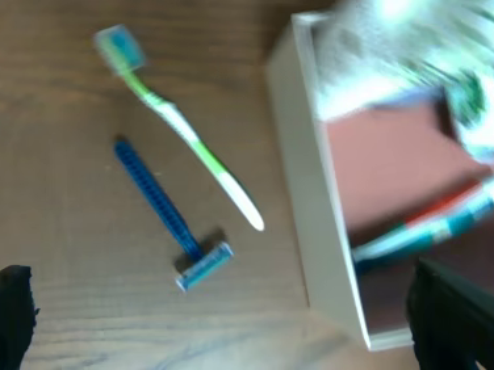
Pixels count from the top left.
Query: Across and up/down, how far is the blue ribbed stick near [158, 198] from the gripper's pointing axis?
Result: 1.6 inches to the left and 4.2 inches down.
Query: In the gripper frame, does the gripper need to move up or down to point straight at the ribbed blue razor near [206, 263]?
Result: Down.
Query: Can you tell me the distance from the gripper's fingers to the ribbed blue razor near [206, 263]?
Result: 8.8 inches.
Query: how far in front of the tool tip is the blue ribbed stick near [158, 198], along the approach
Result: 7.5 inches.
